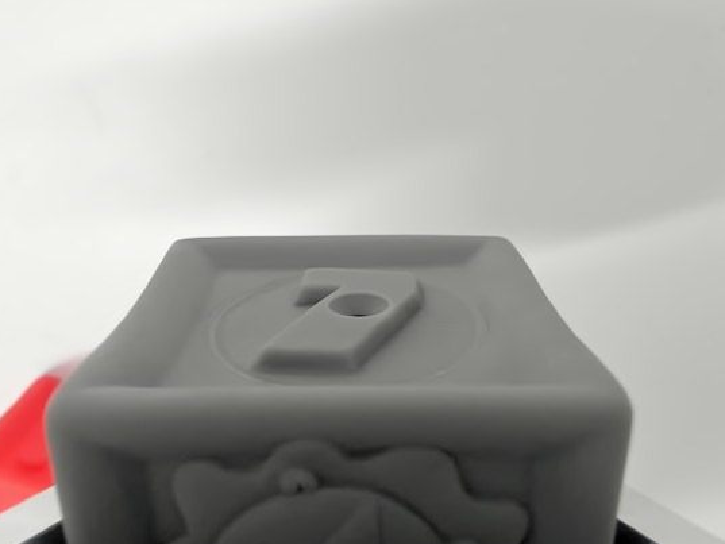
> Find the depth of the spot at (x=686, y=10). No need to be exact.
About 20 centimetres.
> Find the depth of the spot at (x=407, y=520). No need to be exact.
About 7 centimetres.
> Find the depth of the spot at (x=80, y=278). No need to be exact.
About 22 centimetres.
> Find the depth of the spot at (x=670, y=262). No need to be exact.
About 22 centimetres.
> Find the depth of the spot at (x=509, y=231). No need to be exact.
About 22 centimetres.
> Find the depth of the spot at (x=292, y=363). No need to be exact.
About 8 centimetres.
